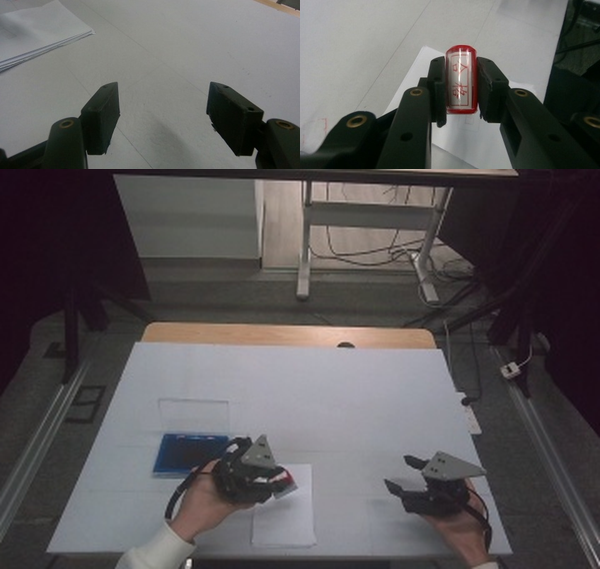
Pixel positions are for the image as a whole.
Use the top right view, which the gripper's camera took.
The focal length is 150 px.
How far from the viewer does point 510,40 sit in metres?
0.22

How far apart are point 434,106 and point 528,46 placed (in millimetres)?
190

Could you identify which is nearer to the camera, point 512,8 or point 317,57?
point 317,57

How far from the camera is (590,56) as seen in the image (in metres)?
1.00

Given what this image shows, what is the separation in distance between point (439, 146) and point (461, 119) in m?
0.04

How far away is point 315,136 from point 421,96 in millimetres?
169

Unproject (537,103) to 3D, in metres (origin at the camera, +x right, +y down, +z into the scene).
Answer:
(0.041, 0.009, 0.071)

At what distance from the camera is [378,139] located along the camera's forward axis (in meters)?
0.07

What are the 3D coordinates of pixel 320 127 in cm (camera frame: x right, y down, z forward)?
(-14.5, 4.8, 17.0)

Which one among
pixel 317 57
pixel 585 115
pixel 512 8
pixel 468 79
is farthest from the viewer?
pixel 512 8

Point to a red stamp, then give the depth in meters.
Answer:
[460,80], 0.102 meters

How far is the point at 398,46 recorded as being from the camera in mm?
209

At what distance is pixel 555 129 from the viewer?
56mm

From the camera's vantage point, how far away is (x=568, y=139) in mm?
52

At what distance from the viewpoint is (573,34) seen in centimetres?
103.3

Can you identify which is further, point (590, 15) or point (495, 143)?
point (590, 15)

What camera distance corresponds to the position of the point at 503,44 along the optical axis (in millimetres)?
216

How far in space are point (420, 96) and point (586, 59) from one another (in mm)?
1303
